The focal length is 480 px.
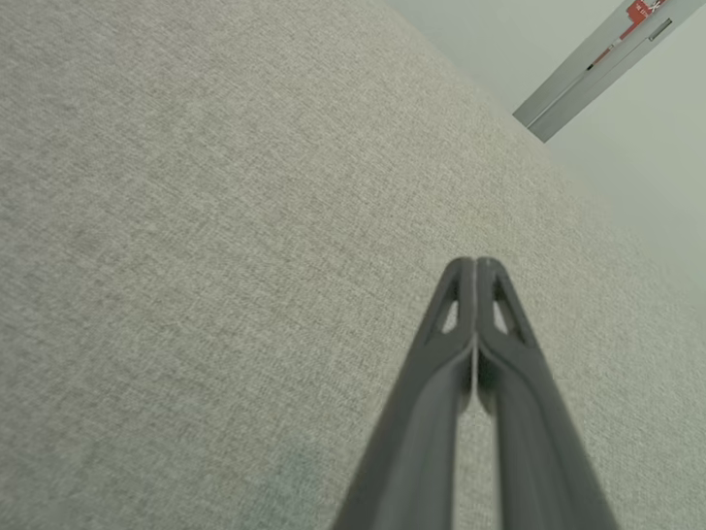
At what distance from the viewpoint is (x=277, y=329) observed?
0.581ft

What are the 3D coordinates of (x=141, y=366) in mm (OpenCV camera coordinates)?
(-60, 29, 154)

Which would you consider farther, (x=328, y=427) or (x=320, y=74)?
(x=320, y=74)

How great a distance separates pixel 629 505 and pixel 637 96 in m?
0.617

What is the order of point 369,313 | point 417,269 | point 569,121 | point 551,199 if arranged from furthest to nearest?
point 569,121 → point 551,199 → point 417,269 → point 369,313

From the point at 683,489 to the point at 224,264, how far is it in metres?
0.266

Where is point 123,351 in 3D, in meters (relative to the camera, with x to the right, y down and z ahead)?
(-0.064, 0.025, 0.154)

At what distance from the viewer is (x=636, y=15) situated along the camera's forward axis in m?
0.553

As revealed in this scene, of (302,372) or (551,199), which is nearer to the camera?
(302,372)

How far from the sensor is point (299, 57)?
26.6cm

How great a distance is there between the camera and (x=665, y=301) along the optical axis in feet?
1.152

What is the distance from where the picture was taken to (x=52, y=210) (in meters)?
0.165

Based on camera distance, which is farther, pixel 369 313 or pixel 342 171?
pixel 342 171

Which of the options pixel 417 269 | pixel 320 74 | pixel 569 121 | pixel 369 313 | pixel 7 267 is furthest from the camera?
pixel 569 121

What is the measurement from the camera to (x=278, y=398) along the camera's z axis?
0.545 ft

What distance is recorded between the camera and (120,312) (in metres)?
0.158

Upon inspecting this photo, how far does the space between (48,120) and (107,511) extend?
12.6 centimetres

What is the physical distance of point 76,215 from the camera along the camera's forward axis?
0.547 feet

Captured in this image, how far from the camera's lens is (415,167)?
0.264 metres

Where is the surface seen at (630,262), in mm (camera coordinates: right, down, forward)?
(228, -2, 353)

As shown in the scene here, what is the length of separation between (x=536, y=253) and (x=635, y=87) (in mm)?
508

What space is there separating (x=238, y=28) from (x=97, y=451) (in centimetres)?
20.5

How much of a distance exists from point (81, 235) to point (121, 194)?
20 millimetres
